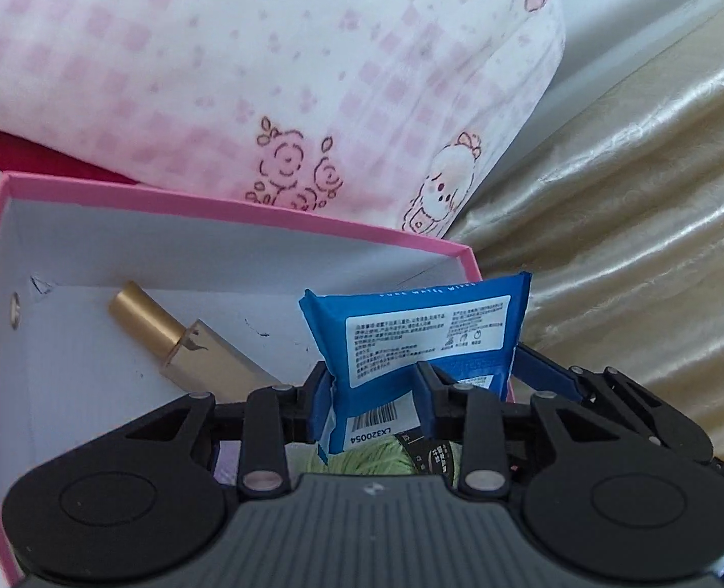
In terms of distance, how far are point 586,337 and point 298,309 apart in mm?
468

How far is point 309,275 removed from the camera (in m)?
0.258

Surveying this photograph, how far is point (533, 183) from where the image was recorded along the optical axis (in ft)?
1.644

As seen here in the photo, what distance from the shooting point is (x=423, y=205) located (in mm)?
353

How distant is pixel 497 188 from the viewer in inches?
21.11

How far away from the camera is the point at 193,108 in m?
0.198

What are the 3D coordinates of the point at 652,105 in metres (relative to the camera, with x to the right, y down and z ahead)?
(0.406, -0.261, 0.362)

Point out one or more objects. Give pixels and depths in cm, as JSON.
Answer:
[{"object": "open pink box", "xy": [226, 210], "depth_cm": 15.9}, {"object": "green yarn ball", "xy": [373, 459], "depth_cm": 20.3}, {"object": "gold curtain", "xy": [647, 223], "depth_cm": 41.0}, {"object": "gold perfume bottle", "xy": [185, 345], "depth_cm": 19.4}]

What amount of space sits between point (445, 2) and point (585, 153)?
33.6cm

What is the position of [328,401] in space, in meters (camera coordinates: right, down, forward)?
(-0.012, 0.038, 0.129)

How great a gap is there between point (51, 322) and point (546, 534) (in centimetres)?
24.6

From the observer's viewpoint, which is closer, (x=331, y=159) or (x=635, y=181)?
(x=331, y=159)

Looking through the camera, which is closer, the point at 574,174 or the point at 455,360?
the point at 455,360

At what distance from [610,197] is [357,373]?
1.788ft

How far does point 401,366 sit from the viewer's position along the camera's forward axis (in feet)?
0.495

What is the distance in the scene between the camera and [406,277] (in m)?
0.304

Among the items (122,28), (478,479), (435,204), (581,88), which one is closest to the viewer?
(478,479)

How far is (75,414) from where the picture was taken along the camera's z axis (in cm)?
16.3
